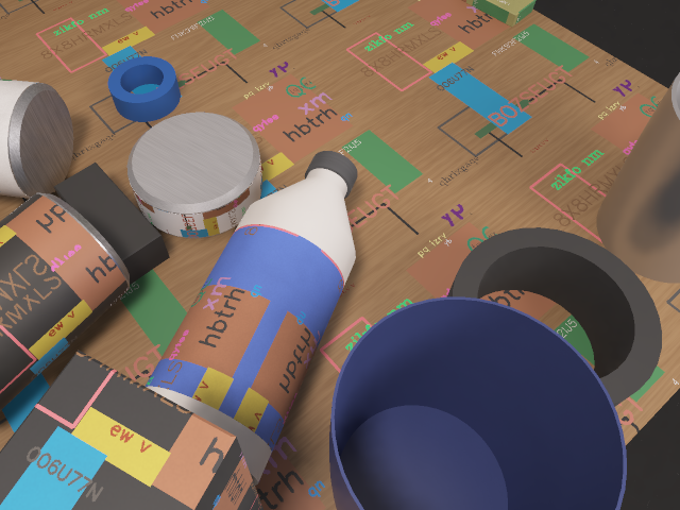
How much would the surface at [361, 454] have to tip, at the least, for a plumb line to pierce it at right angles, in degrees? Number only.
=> 0
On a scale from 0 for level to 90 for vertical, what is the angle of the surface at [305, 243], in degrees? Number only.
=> 22
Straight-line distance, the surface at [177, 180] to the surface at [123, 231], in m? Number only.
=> 0.045
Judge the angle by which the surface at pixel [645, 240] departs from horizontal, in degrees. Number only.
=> 86
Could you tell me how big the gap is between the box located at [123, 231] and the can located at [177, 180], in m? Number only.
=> 0.005
